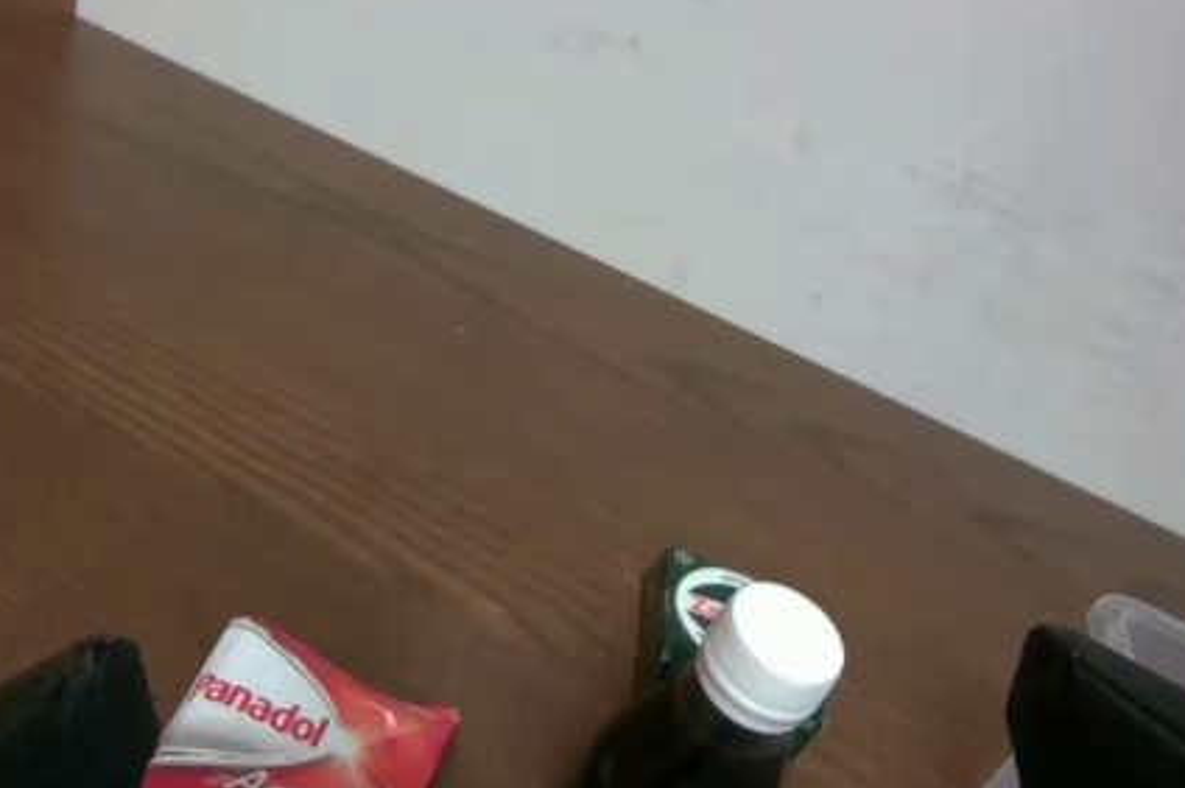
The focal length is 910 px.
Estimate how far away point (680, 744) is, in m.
0.215
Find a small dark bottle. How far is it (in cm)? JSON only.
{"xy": [680, 778], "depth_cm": 21.6}
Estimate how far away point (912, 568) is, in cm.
45.1
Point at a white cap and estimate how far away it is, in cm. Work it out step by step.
Position in the image: (772, 652)
Edges: (726, 716), (812, 602)
Size in the image = sqrt((812 - 726)^2 + (716 - 602)^2) = 143 px
Real size ≈ 3.4 cm
Depth = focal length * real size / size in the image = 910 * 3.4 / 143 = 21.6 cm
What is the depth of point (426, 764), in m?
0.235
